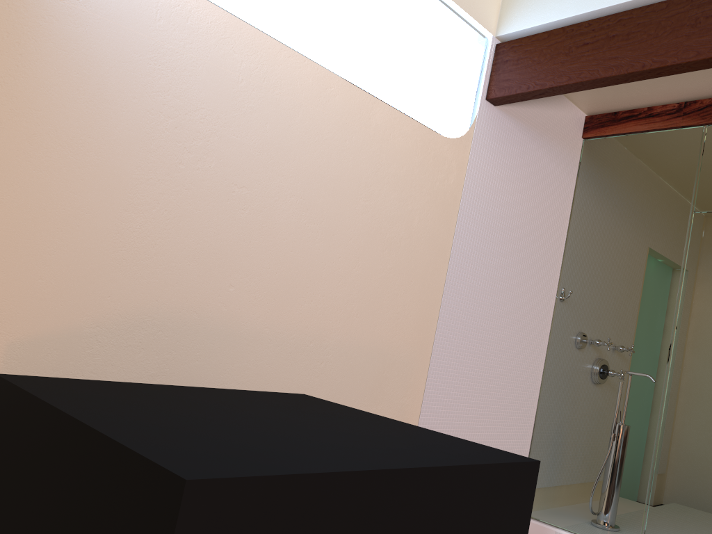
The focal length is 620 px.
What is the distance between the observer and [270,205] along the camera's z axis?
2.15 metres

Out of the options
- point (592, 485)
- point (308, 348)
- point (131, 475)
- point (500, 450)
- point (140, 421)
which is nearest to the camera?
point (131, 475)

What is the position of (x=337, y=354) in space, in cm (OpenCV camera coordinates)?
(-7, 25, 243)

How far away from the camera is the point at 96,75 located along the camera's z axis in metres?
1.72

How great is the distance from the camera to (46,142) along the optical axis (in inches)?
64.3

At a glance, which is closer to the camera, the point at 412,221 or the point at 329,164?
the point at 329,164

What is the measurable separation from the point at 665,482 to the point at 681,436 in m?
0.24

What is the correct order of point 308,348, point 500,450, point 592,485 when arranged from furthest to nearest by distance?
point 592,485 > point 308,348 > point 500,450

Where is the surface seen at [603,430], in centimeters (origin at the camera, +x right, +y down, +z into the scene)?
(132, 74, 330)

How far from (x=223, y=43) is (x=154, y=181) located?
0.53 m

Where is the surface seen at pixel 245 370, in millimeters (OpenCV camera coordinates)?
(-383, 274, 2129)

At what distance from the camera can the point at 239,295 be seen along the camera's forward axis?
208 cm

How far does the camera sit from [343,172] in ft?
7.83

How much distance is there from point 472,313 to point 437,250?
42 centimetres

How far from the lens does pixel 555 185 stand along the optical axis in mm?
3533

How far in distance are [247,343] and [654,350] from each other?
2.20 m

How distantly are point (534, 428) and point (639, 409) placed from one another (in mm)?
605

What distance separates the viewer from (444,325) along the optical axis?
9.49ft

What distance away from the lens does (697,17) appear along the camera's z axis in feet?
7.81

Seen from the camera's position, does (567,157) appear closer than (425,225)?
No

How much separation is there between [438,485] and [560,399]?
2618 mm

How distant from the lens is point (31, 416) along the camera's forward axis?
1.11 m
